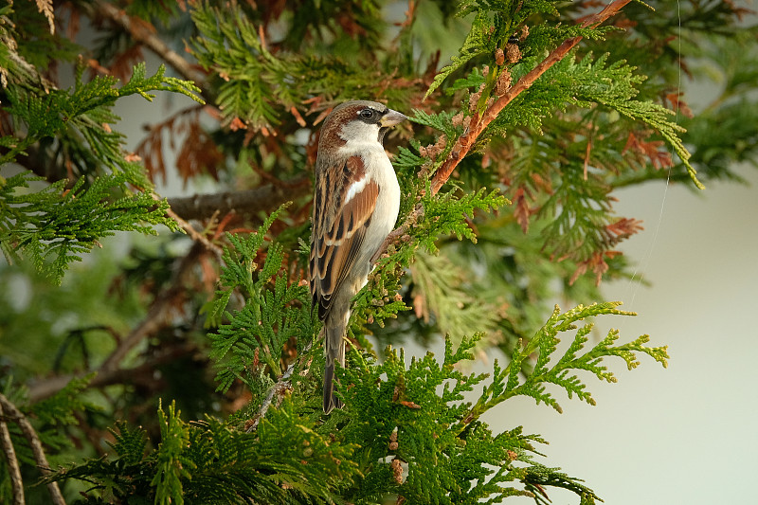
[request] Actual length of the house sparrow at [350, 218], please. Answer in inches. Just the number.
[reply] 5.5
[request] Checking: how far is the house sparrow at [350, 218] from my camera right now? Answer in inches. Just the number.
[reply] 18.2
